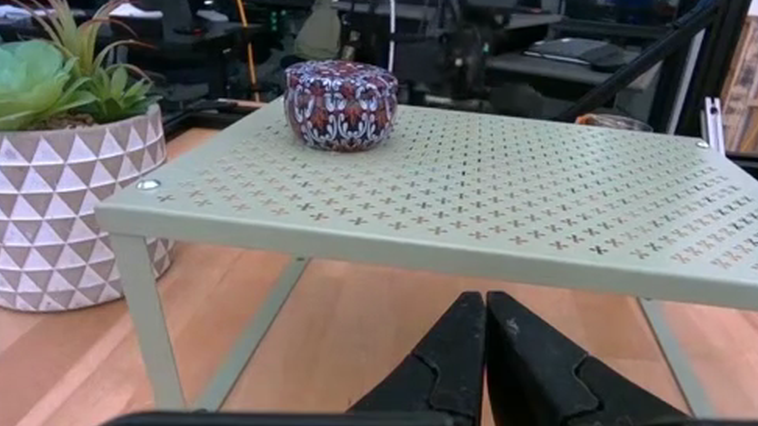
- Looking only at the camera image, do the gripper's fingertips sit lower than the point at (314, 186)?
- yes
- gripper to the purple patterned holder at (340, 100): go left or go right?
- left
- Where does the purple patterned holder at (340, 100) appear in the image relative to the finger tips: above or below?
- above
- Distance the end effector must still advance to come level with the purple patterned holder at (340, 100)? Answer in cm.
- 15.6 cm
